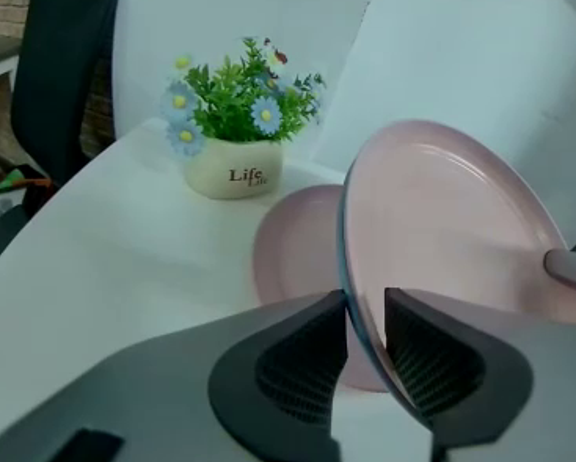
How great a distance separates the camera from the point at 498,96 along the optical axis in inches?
14.01

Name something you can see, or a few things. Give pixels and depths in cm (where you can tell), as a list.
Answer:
- held plate (460, 233): 15.4 cm
- black chair (68, 41)
- table (91, 245)
- flower pot (233, 151): 25.2 cm

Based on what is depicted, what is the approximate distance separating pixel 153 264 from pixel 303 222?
166 millimetres

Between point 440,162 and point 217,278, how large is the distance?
233 mm

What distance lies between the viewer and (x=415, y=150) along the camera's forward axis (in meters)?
0.16

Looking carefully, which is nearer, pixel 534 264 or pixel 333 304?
pixel 333 304

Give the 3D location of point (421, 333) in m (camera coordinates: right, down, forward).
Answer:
(0.047, 0.041, 0.079)

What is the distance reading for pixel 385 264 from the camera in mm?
138

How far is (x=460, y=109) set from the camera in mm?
408

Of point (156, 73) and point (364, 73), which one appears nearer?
point (156, 73)

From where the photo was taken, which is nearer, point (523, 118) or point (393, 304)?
point (393, 304)

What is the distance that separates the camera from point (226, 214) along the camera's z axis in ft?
0.95

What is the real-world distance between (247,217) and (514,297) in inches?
11.27

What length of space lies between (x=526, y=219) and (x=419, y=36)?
432mm

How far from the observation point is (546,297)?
0.13 meters

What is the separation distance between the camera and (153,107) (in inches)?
15.07

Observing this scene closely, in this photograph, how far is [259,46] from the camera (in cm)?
20.4

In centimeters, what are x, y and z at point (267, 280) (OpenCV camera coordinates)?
(-1.9, 4.5, 22.8)
